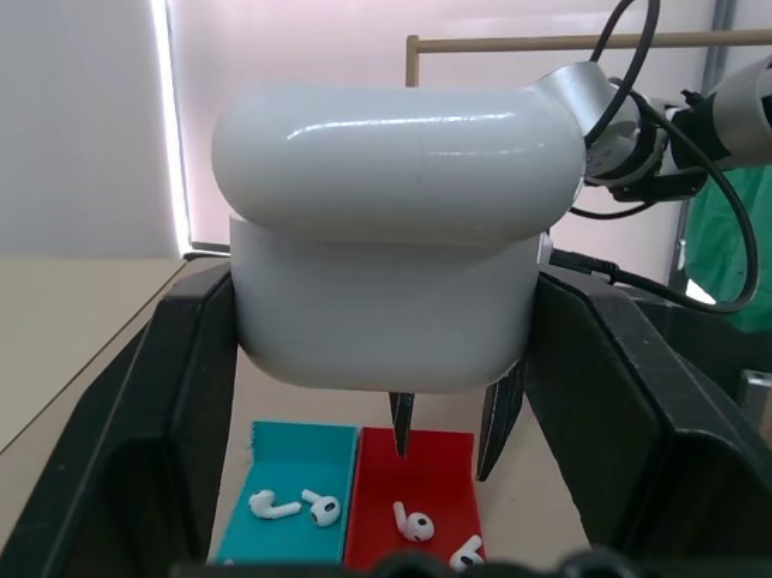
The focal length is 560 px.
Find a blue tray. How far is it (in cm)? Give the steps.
Position in the image: (329, 447)
Opposite edges: (243, 489), (348, 502)
Size in pixels = √((348 − 243)² + (502 − 489)²) = 106 px
True size ≈ 6.6 cm
Depth = focal length × true size / size in pixels = 560 × 6.6 / 106 = 34.9 cm
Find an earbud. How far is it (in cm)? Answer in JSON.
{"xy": [326, 506], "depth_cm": 31.6}
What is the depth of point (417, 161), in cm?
7.2
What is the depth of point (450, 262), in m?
0.083
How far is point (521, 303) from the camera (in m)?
0.088
